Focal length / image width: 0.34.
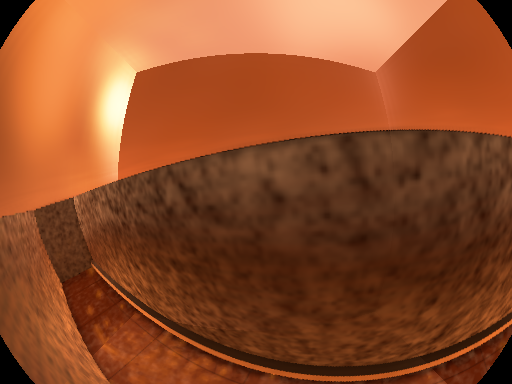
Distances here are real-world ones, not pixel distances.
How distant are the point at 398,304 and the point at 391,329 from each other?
127mm

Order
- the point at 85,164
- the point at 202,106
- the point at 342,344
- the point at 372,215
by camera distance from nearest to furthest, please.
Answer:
the point at 202,106 < the point at 85,164 < the point at 372,215 < the point at 342,344

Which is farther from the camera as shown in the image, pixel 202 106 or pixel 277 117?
pixel 277 117

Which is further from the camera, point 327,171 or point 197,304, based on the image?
point 197,304

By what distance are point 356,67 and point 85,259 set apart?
2721 millimetres

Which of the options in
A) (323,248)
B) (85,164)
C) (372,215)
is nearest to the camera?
(85,164)

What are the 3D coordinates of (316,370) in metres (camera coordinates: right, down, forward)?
(0.244, 0.719, 0.418)

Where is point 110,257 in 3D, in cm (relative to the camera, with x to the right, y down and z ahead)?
(-110.6, 49.8, 95.5)

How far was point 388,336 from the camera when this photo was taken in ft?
1.008

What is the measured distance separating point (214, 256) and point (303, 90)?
1.553 feet

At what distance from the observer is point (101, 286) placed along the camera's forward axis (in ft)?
3.611

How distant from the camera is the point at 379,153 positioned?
0.846 feet

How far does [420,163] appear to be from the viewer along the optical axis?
0.226 metres

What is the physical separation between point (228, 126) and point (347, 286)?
0.414 meters

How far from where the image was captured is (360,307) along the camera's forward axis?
330 millimetres

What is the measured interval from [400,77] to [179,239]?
1.917 ft

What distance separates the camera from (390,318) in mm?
299

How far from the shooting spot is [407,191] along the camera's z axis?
9.75 inches

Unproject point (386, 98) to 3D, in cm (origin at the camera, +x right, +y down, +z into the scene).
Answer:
(7.7, -5.5, 7.4)

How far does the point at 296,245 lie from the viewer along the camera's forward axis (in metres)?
0.360

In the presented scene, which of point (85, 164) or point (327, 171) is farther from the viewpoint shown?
point (327, 171)

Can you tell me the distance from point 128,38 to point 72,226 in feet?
8.480

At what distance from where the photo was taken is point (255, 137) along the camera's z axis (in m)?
0.225
